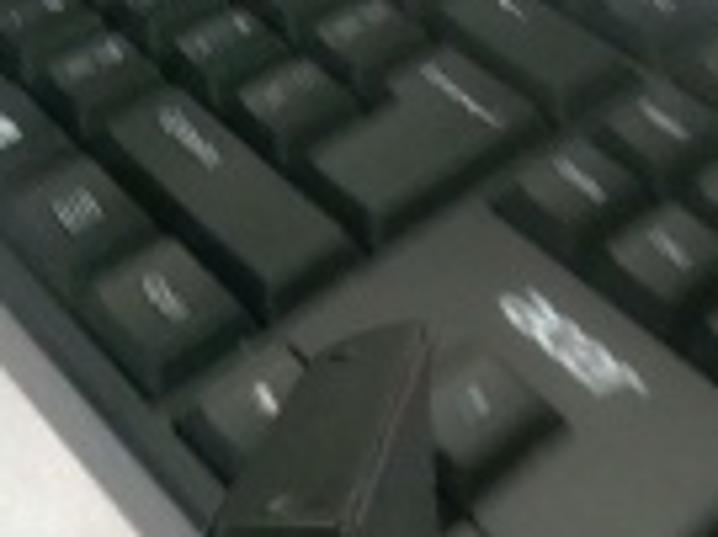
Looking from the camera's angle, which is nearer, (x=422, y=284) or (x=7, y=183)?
(x=422, y=284)

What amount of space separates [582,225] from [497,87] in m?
0.032

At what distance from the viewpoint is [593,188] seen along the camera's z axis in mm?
171

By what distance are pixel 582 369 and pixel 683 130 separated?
4.6 cm

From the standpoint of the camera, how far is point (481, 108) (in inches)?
7.30

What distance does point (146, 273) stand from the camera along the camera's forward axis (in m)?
0.172

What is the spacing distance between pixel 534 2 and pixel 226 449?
9.8 centimetres

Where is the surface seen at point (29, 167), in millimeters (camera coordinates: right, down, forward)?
(-49, -15, 192)

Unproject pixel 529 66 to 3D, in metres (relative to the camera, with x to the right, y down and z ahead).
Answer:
(0.029, -0.033, 0.191)

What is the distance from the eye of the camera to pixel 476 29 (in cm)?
19.8

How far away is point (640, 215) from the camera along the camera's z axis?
17.1 centimetres

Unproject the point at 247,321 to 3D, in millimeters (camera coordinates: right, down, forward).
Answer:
(-15, 8, 167)

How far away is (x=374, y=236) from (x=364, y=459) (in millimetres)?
96

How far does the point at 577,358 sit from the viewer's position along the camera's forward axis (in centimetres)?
15.6

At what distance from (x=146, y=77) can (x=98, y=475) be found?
0.068 m

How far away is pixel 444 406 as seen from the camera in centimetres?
15.1

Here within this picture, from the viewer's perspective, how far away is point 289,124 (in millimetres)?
188

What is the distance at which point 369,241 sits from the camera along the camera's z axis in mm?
175
